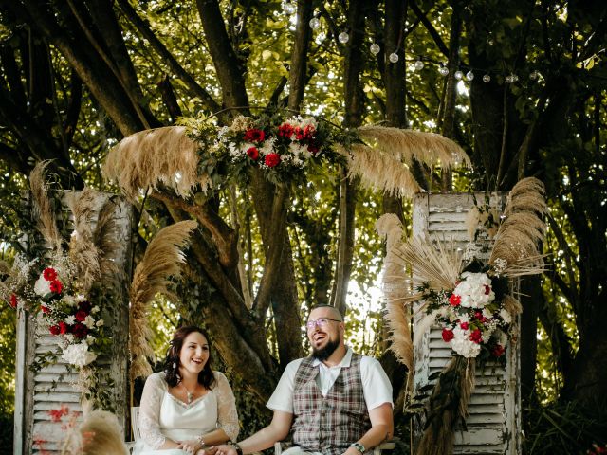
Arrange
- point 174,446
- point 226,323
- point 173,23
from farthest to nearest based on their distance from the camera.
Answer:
1. point 173,23
2. point 226,323
3. point 174,446

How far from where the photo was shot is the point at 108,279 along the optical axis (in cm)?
548

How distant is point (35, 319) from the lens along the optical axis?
5.47 m

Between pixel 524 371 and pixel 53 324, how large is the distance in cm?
384

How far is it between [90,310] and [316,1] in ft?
9.48

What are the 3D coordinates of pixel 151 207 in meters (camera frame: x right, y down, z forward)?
(-1.30, -0.17, 6.97)

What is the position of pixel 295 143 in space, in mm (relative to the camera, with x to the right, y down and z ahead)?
(-52, -544, 5277)

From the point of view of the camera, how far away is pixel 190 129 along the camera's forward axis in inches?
211

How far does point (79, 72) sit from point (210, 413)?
10.1ft

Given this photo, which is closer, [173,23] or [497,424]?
[497,424]

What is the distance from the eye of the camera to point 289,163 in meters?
5.29

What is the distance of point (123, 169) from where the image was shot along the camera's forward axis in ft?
17.6

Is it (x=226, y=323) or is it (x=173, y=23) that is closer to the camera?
(x=226, y=323)

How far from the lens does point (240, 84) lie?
6707mm

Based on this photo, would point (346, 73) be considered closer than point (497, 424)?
No

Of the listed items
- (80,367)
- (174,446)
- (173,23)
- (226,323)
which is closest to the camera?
(174,446)

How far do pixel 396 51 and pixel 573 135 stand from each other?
6.97ft

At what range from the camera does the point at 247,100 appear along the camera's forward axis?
6801mm

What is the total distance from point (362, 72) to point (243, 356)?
3398 mm

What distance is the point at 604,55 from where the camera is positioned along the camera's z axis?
631 centimetres

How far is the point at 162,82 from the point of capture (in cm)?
710

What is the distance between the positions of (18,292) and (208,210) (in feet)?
4.86

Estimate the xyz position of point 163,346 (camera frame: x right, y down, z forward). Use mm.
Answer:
(-2142, 1822, 12461)
